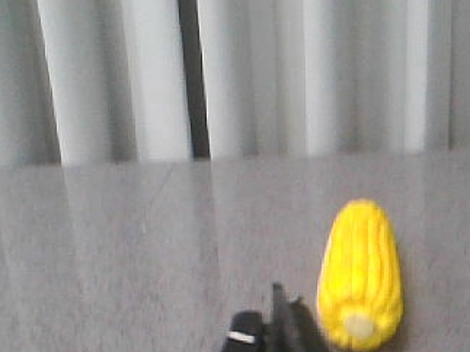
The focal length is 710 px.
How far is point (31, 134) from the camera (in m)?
0.86
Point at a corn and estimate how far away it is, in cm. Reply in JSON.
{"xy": [358, 282], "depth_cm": 41.5}
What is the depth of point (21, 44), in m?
0.83
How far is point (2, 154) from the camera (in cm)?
84.9
